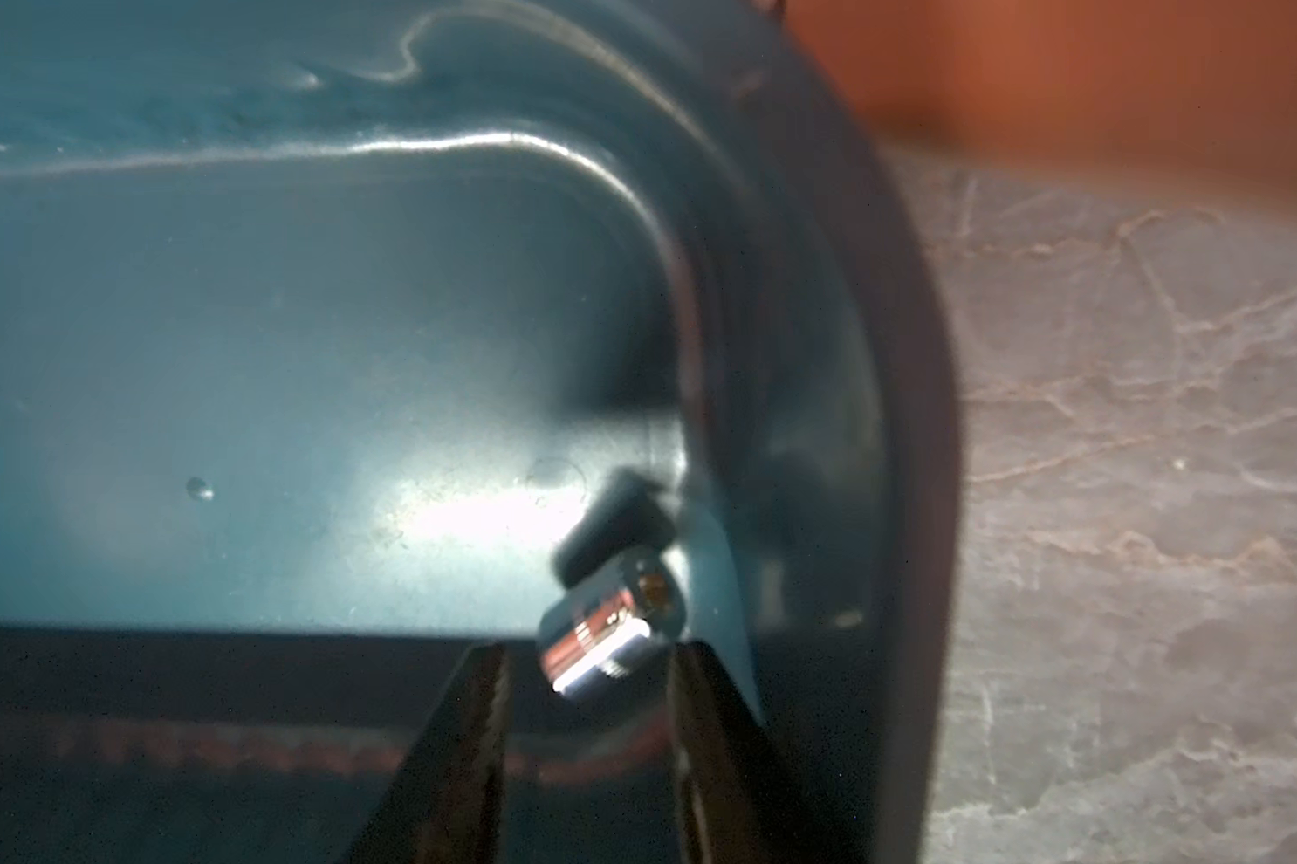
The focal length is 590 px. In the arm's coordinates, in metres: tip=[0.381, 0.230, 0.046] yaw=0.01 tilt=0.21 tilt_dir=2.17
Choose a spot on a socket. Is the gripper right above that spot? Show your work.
Socket: at (605, 629)
Going straight down, the gripper lands at: (595, 587)
Offset right in the image ≈ 0.003 m
Offset up in the image ≈ -0.006 m
Image right, in the arm's axes = (cos(yaw), sin(yaw)) = (cos(0.01), sin(0.01)) = (1.000, 0.010)
Image up, in the arm's axes = (-sin(yaw), cos(yaw)) = (-0.010, 1.000)
Move = offset right * image right + offset up * image up = 0.003 * (1.000, 0.010) + (-0.006) * (-0.010, 1.000) = (0.003, -0.006) m
New position = tip + move = (0.381, 0.230) + (0.003, -0.006) = (0.384, 0.224) m
Distance to move = sqrt(0.003^2 + (-0.006)^2) = 0.007 m
Lined up (within 0.02 m)? 0.007 < 0.02, so yes
